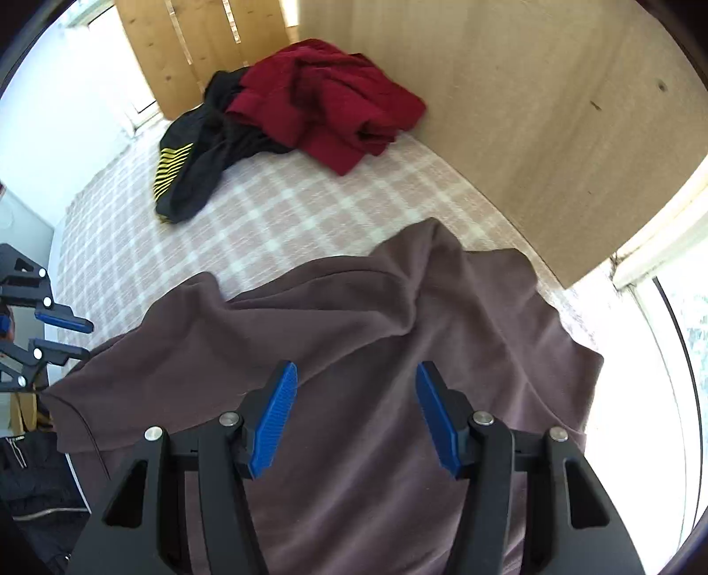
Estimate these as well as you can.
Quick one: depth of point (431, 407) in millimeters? 90 millimetres.
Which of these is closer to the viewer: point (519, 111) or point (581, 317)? Point (519, 111).
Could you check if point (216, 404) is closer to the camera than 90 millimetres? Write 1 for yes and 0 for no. 0
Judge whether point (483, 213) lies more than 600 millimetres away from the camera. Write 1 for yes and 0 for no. 0
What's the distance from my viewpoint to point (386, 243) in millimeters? 216 millimetres.
